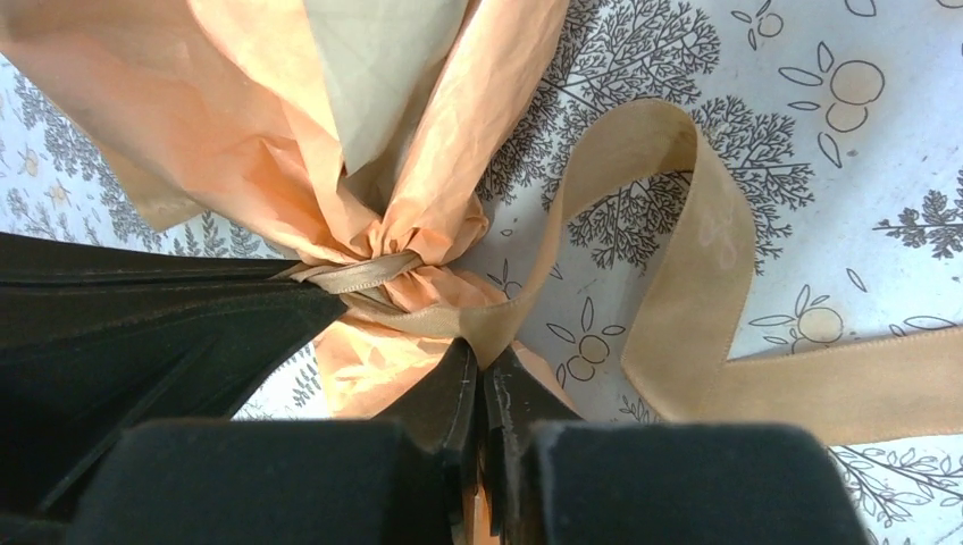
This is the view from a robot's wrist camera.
**Question:** Am I, at my fingertips, closer than 0.043 metres to the tan ribbon?
(A) Yes (B) No
**Answer:** (B) No

